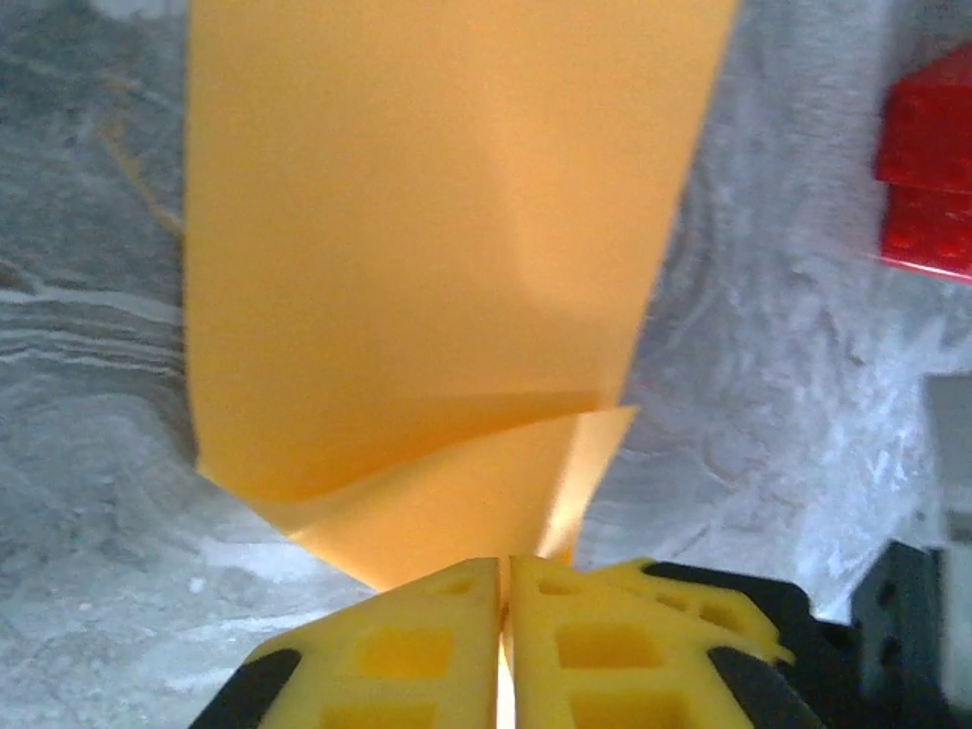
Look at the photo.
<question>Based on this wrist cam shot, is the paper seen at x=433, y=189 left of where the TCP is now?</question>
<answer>Yes</answer>
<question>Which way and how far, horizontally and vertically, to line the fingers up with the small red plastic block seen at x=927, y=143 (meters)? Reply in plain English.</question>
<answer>To line the gripper up with the small red plastic block seen at x=927, y=143, it should move 0.135 m right and 0.055 m up.</answer>
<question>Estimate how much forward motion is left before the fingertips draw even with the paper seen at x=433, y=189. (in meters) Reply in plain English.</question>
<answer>The approach depth from the fingertips to the paper seen at x=433, y=189 is about 0.029 m.</answer>
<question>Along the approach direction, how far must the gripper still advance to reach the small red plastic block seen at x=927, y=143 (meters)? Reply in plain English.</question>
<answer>The along-axis distance from the fingertips to the small red plastic block seen at x=927, y=143 works out to 0.131 m.</answer>
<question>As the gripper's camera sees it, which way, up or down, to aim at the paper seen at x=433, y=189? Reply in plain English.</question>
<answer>As shown by the wrist cam, the gripper reaches the paper seen at x=433, y=189 in aim by moving up.</answer>
